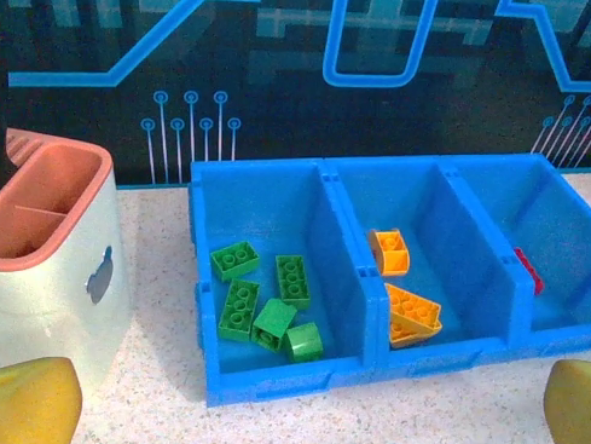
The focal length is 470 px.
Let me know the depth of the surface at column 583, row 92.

0.712 m.

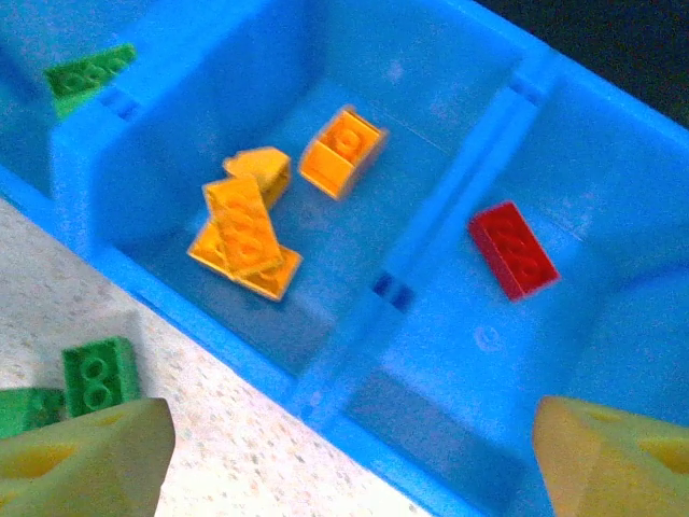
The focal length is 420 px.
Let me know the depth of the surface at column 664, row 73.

0.318 m.

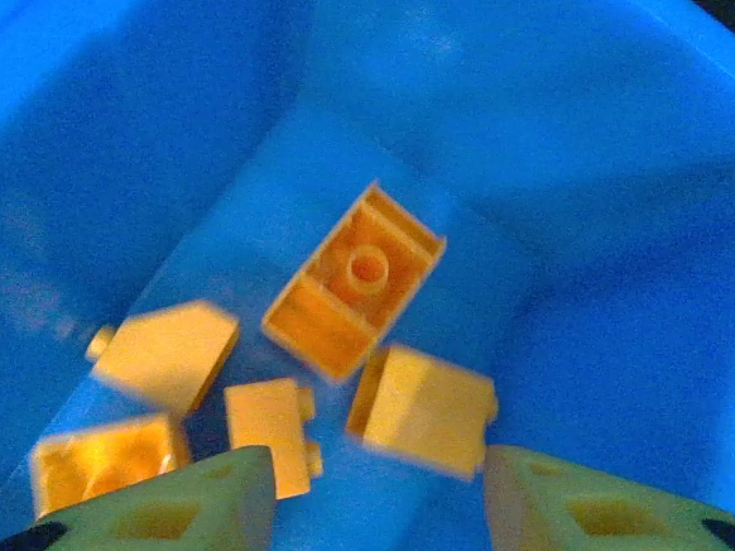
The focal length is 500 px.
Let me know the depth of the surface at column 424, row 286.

0.199 m.

